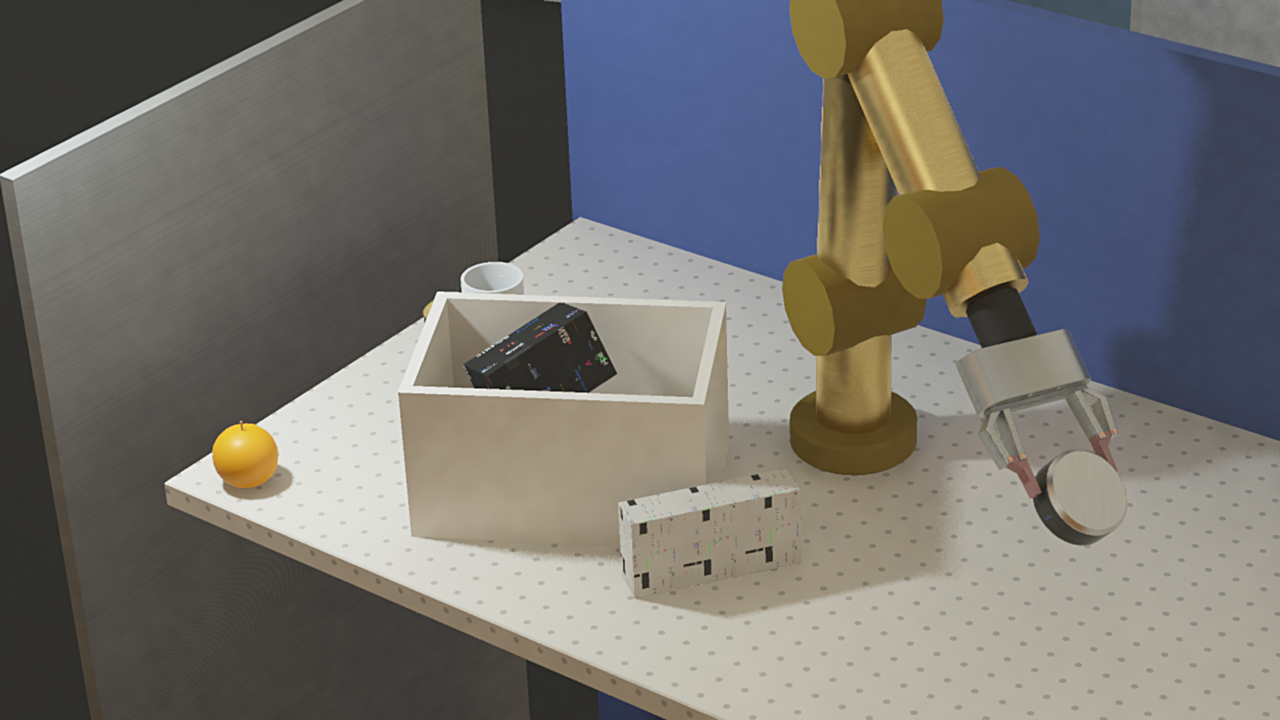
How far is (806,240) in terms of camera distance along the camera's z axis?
10.525 ft

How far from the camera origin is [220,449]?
9.484 feet

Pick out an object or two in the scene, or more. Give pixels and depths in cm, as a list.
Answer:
- box (710, 532): 271.5 cm

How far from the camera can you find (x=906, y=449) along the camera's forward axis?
2910 millimetres

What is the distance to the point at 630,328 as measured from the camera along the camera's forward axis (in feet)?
9.494

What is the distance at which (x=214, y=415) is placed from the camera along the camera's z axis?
10.520 ft

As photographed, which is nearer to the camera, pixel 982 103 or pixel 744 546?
pixel 744 546

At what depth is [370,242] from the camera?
334.8 cm

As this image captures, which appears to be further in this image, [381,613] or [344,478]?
[381,613]

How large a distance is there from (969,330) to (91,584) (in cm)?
101.1

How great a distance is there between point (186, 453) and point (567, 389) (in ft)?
1.887

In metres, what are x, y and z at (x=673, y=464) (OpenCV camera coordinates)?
(0.033, 0.102, 2.746)

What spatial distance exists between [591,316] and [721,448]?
0.190m

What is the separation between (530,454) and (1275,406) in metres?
0.780

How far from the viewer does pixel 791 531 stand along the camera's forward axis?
2745mm

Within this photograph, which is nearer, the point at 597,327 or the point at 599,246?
the point at 597,327

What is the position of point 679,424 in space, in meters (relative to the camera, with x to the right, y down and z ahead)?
(0.038, 0.062, 2.722)

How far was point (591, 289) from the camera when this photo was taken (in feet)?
10.692
